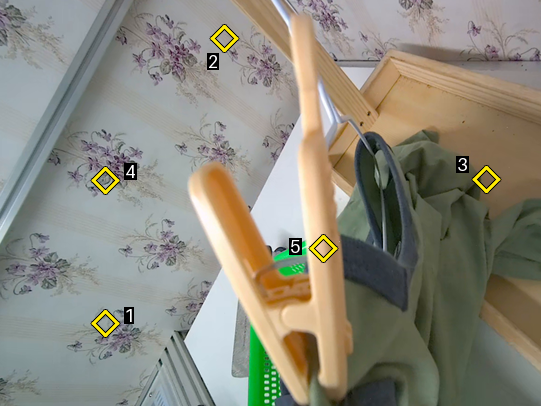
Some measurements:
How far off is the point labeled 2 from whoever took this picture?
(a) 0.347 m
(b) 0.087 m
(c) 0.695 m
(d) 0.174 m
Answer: c
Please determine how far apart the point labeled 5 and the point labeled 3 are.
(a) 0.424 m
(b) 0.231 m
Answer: a
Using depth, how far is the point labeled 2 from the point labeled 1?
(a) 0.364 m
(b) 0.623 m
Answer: b
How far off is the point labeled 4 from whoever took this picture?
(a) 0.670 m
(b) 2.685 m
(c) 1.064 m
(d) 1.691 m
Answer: a
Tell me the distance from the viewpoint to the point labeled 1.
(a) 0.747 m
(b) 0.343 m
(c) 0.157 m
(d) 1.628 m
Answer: a
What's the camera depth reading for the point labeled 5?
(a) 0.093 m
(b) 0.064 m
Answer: b
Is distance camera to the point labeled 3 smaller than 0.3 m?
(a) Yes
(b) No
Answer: b
